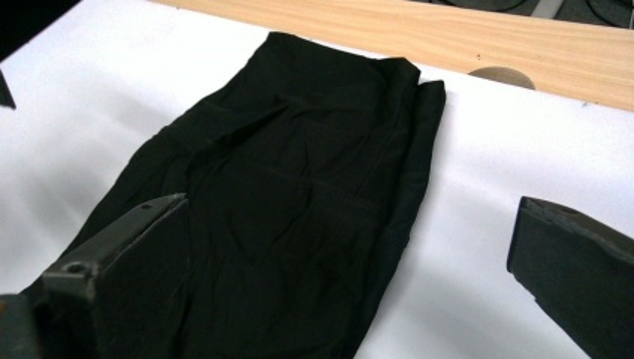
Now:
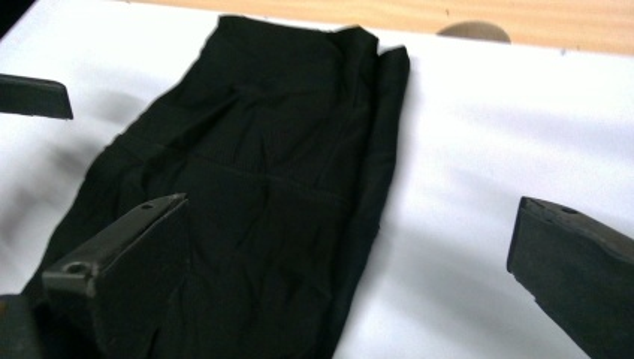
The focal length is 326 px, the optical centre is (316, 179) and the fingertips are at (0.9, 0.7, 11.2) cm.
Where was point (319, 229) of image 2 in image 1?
[356, 233]
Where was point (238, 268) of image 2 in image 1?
[274, 261]
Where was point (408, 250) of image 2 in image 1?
[434, 263]
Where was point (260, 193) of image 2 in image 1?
[302, 195]
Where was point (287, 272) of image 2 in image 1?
[324, 269]
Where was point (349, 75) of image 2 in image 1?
[392, 99]
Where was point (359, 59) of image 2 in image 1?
[403, 86]
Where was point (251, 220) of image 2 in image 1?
[291, 219]
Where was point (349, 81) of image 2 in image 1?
[392, 105]
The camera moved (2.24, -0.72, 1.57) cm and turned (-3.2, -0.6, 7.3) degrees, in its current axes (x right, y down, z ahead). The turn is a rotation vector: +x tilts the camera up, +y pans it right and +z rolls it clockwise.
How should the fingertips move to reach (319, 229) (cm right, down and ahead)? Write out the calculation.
Match in image 1: (356, 233)
Lens distortion: small
With the camera's turn undone = (356, 233) rotated by (3.2, 0.6, -7.3) degrees = (365, 209)
Parallax in x = 365 − 319 = 46 px
Pixels from centre = 365 − 316 = 49 px
Depth = (focal length × move right − pixels from centre × move ahead) ÷ parallax = (326 × 2.24 − 49 × 1.57) ÷ 46 = (730.24 − 76.93) ÷ 46 = 653.31 ÷ 46 = 14.2 cm
Right of the camera = (x − centre x) × depth ÷ focal length = (319 − 316) × 14.2 ÷ 326 = 0.1 cm
Down from the camera = (y − centre y) × depth ÷ focal length = (229 − 179) × 14.2 ÷ 326 = 2.2 cm
Offset = (right, down, depth) − fingertips = (0.1, 2.2, 14.2) − (0.9, 0.7, 11.2) = (-0.8, 1.5, 3.0) cm
Would closing now pinch that exact spot? no
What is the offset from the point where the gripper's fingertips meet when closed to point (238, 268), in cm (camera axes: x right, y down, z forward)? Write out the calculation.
Match in image 1: (274, 261)
Lens distortion: small
With the camera's turn undone = (274, 261) rotated by (3.2, 0.6, -7.3) degrees = (287, 246)
Parallax in x = 287 − 238 = 49 px
Pixels from centre = 287 − 316 = -29 px
Depth = (focal length × move right − pixels from centre × move ahead) ÷ parallax = (326 × 2.24 − (-29) × 1.57) ÷ 49 = (730.24 − (-45.53)) ÷ 49 = 775.77 ÷ 49 = 15.8 cm
Right of the camera = (x − centre x) × depth ÷ focal length = (238 − 316) × 15.8 ÷ 326 = -3.8 cm
Down from the camera = (y − centre y) × depth ÷ focal length = (268 − 179) × 15.8 ÷ 326 = 4.3 cm
Offset = (right, down, depth) − fingertips = (-3.8, 4.3, 15.8) − (0.9, 0.7, 11.2) = (-4.7, 3.6, 4.6) cm
Would closing now pinch that exact spot? no
